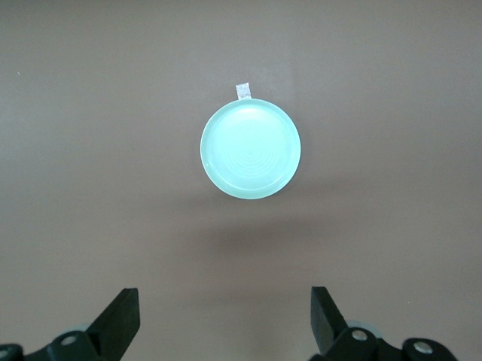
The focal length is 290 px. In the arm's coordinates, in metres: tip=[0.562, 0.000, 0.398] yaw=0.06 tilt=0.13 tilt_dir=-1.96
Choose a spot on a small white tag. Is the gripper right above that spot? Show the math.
Small white tag: pixel (243, 90)
Where the gripper would land: (249, 173)
Error right in the picture ≈ -0.009 m
Error up in the picture ≈ 0.152 m
Picture right, in the arm's axes = (cos(yaw), sin(yaw)) = (cos(0.06), sin(0.06)) = (0.998, 0.060)
Picture up, in the arm's axes = (-sin(yaw), cos(yaw)) = (-0.060, 0.998)
Move = error right × picture right + error up × picture up = -0.009 × (0.998, 0.060) + 0.152 × (-0.060, 0.998) = (-0.018, 0.151) m
New position = tip + move = (0.562, 0.000) + (-0.018, 0.151) = (0.544, 0.151) m
Distance to move = √((-0.018)² + 0.151²) = 0.152 m
Lined up (within 0.02 m)? 0.152 ≥ 0.02, so no
